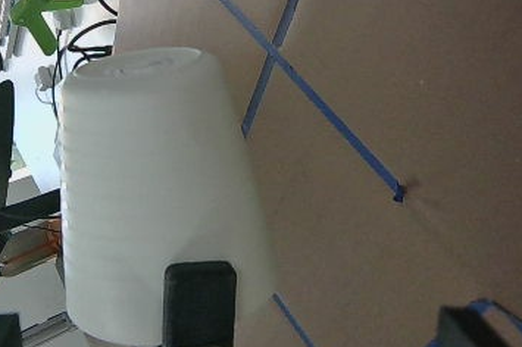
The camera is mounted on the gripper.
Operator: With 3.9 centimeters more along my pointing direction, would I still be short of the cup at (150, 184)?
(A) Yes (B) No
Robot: A
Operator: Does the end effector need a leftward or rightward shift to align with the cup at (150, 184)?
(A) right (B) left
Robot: B
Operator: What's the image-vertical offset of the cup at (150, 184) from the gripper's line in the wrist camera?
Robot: up 1.9 centimeters
